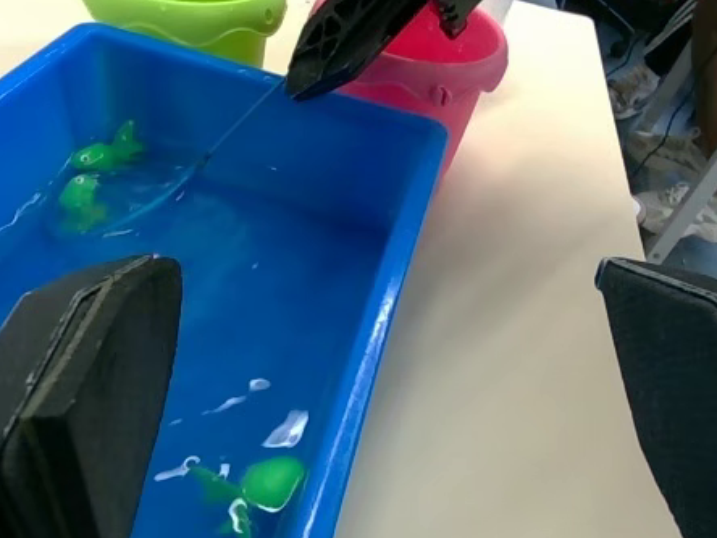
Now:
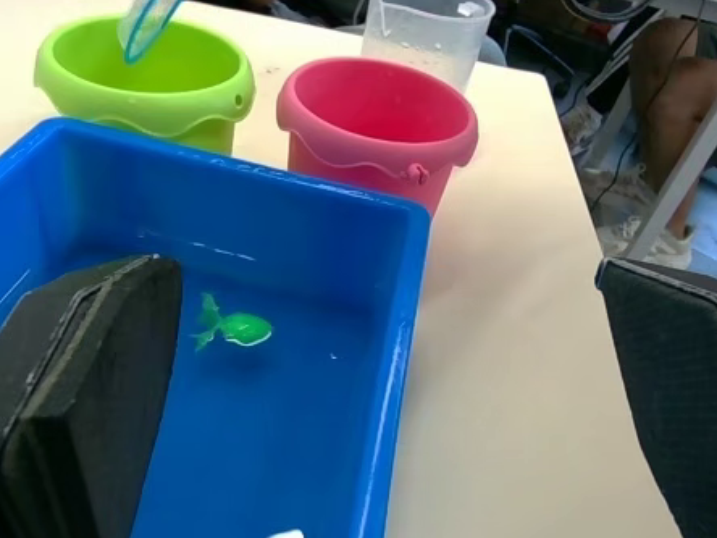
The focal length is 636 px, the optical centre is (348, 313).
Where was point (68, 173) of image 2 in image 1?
[98, 79]
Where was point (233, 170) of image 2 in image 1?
[258, 81]
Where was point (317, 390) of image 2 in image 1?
[326, 301]
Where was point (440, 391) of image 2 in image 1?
[448, 314]
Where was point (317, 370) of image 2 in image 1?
[328, 284]
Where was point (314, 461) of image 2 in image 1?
[316, 365]
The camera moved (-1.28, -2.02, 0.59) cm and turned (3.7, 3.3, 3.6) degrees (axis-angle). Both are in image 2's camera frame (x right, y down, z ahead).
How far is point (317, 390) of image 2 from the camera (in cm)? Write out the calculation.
Match in image 1: (326, 301)
Lens distortion: small
Without the rotation = (326, 301) rotated by (-3.7, -3.3, -3.6) degrees = (290, 345)
Shift in y = 345 - 390 = -45 px
Pixels from centre = 345 - 313 = 32 px
Depth = (focal length · move down - pixels from centre · move ahead) / shift = (636 · (-2.02) - 32 · 0.59) / (-45) = (-1284.72 - 18.88) / (-45) = -1303.6 / (-45) = 29.0 cm
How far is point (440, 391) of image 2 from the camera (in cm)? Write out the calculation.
Match in image 1: (448, 314)
Lens distortion: small
Without the rotation = (448, 314) rotated by (-3.7, -3.3, -3.6) degrees = (412, 350)
Shift in y = 350 - 391 = -41 px
Pixels from centre = 350 - 313 = 37 px
Depth = (focal length · move down - pixels from centre · move ahead) / shift = (636 · (-2.02) - 37 · 0.59) / (-41) = (-1284.72 - 21.83) / (-41) = -1306.55 / (-41) = 31.9 cm
